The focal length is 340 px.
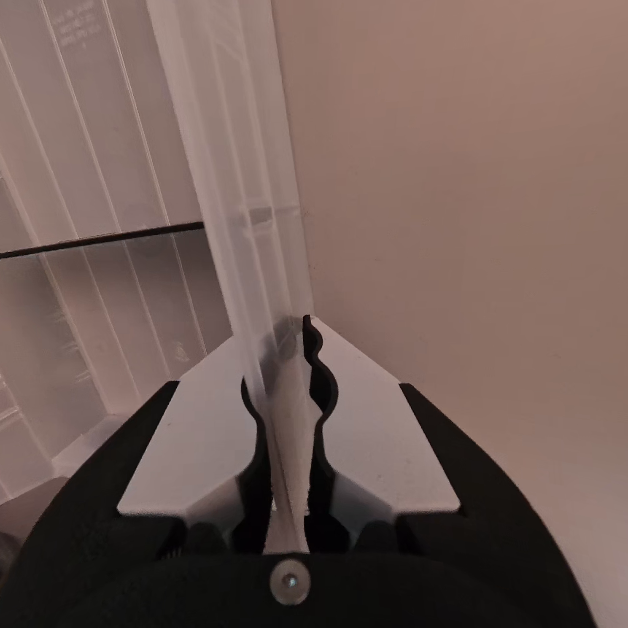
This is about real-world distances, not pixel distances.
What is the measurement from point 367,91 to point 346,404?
128 mm

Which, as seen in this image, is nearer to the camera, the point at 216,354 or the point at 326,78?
the point at 216,354

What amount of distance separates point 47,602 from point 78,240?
212 mm

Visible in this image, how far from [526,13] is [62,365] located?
30.5 cm

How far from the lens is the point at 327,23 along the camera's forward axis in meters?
0.144

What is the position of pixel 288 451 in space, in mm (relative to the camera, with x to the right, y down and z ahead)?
(-10, 52, 123)

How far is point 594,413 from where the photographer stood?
0.166 metres

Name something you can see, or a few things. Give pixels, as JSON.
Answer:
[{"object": "clear ribbed plastic bin", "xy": [237, 186]}]

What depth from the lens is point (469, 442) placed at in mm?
77

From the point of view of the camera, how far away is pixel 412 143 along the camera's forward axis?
0.150 metres

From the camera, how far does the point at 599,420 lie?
16.6 centimetres

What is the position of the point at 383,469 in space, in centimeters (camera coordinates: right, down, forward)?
(1.4, 3.3, 7.0)

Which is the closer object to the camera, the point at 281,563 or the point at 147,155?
the point at 281,563

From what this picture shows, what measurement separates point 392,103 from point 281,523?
17.1 cm

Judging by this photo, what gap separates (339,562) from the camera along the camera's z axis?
49 millimetres

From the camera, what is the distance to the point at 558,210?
14.5cm

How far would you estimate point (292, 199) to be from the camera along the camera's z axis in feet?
0.504

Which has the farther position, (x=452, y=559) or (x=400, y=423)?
(x=400, y=423)
